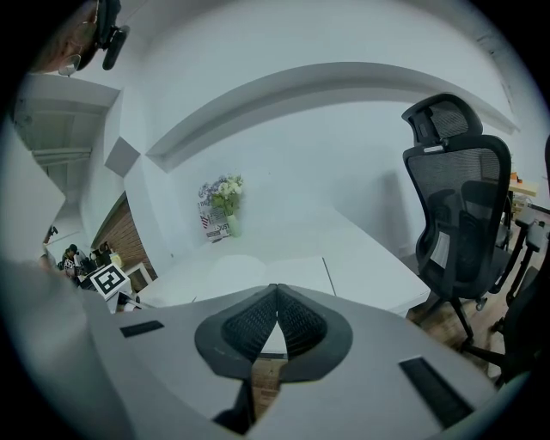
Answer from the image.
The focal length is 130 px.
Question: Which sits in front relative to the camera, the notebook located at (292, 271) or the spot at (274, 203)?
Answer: the notebook located at (292, 271)

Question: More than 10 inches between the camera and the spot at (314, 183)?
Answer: Yep.

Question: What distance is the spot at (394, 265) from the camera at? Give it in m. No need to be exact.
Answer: Roughly 0.20 meters.

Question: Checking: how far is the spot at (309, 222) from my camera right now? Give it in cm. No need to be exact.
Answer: 62 centimeters or so.

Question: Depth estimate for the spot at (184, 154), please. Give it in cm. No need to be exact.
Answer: 71 centimeters, roughly.

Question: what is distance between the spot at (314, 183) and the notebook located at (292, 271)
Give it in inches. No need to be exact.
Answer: Around 20 inches.

